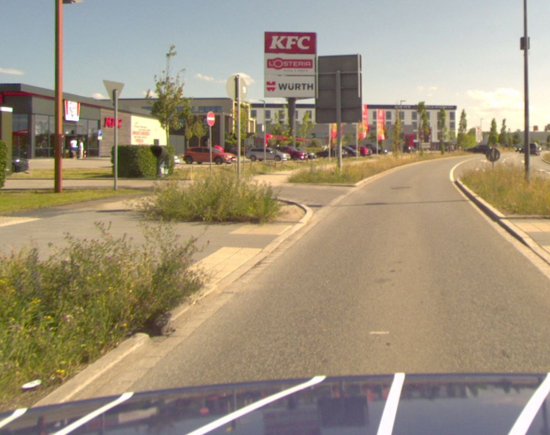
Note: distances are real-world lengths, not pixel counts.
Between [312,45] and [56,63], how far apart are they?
6101 centimetres

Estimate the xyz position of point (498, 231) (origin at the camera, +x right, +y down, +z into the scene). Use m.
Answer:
(4.17, 0.34, 7.83)

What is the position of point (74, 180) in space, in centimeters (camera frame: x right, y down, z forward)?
(-782, -172, 2193)

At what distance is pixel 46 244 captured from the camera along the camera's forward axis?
8545mm

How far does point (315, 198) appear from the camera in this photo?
1460 cm

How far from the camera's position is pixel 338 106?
2266 cm

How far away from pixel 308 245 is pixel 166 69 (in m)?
17.5

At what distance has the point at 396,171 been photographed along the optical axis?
27312 mm

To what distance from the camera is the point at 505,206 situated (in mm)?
9744

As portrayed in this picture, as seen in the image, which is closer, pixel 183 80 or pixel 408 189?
pixel 408 189

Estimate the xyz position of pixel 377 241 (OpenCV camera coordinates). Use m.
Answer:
(1.83, 0.44, 7.88)

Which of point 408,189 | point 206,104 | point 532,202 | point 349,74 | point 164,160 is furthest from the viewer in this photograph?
point 206,104

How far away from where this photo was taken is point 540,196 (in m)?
9.49

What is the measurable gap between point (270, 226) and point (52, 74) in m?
9.38

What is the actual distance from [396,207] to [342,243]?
14.8ft

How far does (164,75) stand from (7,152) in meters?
9.75

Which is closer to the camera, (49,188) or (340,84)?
(49,188)

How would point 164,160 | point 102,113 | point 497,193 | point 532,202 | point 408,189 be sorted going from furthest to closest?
point 102,113
point 164,160
point 408,189
point 497,193
point 532,202

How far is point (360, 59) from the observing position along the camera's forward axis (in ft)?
72.3

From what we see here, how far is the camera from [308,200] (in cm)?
1420

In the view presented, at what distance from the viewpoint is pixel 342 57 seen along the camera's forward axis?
73.4ft

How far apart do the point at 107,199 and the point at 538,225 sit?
37.2 feet

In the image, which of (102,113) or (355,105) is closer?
(355,105)
